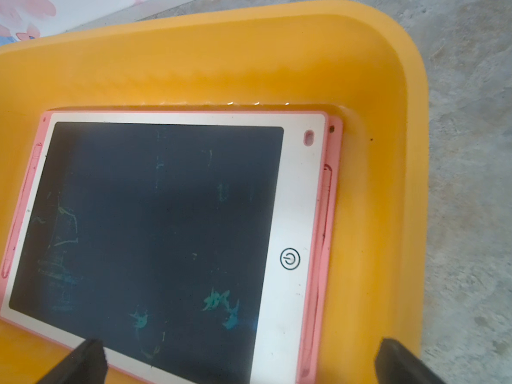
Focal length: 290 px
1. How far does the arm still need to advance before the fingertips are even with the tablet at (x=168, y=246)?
11 cm
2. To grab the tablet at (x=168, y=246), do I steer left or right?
Left
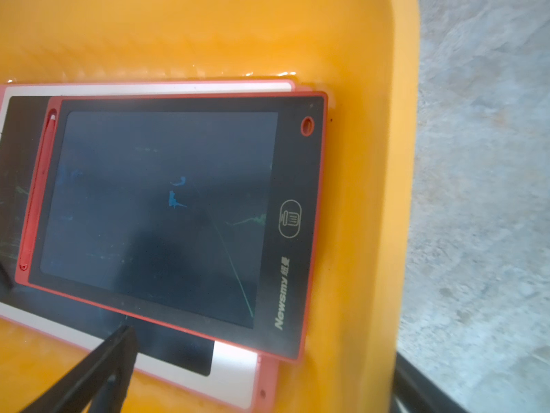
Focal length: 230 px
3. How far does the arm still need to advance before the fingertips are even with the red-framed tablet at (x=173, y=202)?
7 cm
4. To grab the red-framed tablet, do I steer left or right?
Left
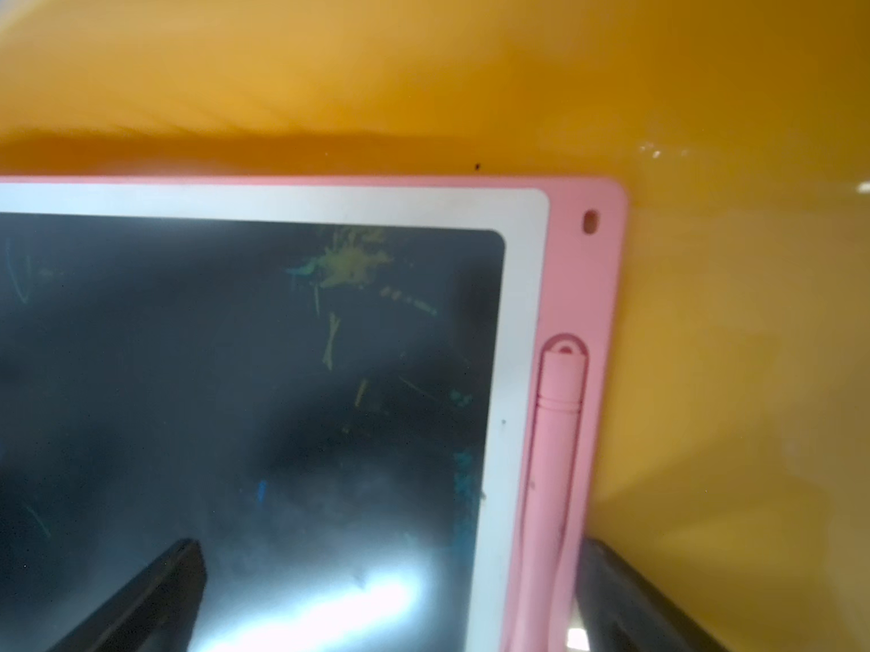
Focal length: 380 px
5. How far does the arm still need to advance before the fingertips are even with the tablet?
2 cm
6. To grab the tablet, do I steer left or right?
Left
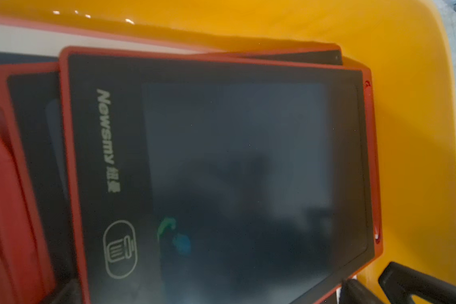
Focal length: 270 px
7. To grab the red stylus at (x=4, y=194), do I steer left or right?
Left
